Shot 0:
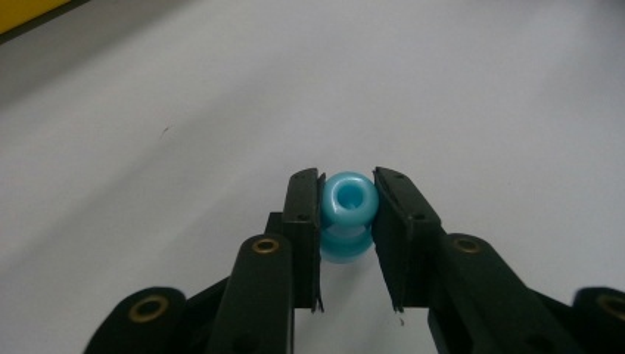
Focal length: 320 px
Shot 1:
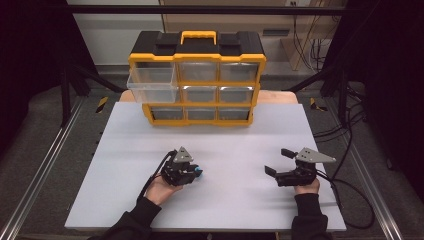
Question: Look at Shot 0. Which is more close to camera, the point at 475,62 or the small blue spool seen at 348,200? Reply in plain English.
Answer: Of the point at 475,62 and the small blue spool seen at 348,200, the shallower in depth is the small blue spool seen at 348,200.

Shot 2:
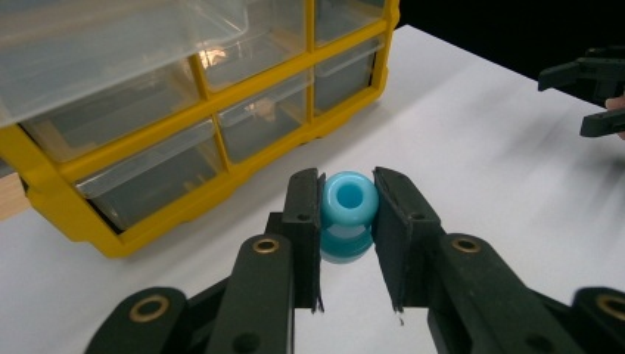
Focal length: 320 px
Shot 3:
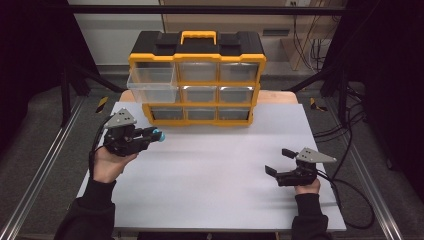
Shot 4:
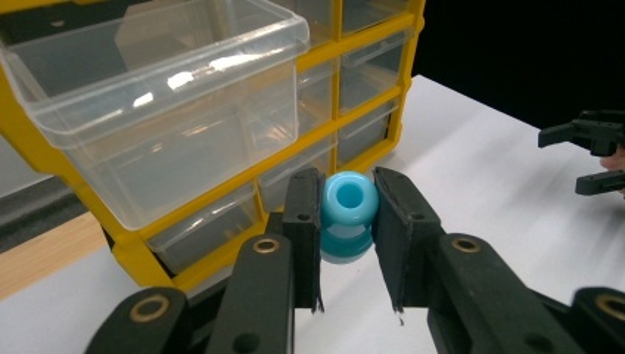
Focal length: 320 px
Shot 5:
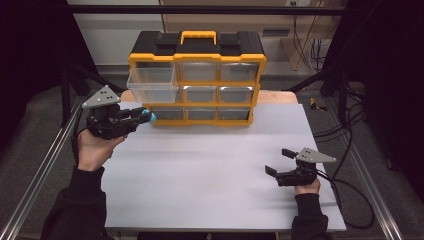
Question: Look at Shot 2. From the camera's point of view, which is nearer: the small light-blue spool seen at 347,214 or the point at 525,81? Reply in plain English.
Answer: Of the two, the small light-blue spool seen at 347,214 and the point at 525,81, the one nearest the camera is the small light-blue spool seen at 347,214.

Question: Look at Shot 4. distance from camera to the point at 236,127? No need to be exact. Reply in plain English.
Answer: The range from the camera to the point at 236,127 is 17 cm.

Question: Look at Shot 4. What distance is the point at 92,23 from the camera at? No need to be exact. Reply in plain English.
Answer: The distance between the lens and the point at 92,23 is 17 cm.

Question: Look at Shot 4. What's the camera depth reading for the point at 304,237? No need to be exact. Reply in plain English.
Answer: The distance between the camera and the point at 304,237 comes out to 8 cm.

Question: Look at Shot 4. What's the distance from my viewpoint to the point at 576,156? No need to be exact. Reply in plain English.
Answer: The distance between the camera and the point at 576,156 comes out to 51 cm.

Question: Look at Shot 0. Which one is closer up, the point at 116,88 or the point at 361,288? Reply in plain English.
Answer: Comparing the point at 116,88 with the point at 361,288, the nearer to the camera is the point at 361,288.

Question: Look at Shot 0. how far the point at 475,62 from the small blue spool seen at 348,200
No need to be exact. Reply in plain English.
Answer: Measured point to point, the point at 475,62 and the small blue spool seen at 348,200 are 16 cm apart.

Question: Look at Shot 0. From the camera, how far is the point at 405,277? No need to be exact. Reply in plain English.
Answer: The point at 405,277 appears at a camera distance of 7 cm.

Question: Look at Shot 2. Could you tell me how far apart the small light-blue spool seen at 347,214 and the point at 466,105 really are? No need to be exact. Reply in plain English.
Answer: The distance of the small light-blue spool seen at 347,214 from the point at 466,105 is about 45 cm.

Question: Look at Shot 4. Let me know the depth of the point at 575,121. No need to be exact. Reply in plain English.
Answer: The point at 575,121 has a depth from the camera of 40 cm.

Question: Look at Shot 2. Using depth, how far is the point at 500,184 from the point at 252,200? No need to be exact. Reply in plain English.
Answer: Measured point to point, the point at 500,184 and the point at 252,200 are 29 cm apart.

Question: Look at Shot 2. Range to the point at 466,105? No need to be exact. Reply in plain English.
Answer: The point at 466,105 appears at a camera distance of 47 cm.

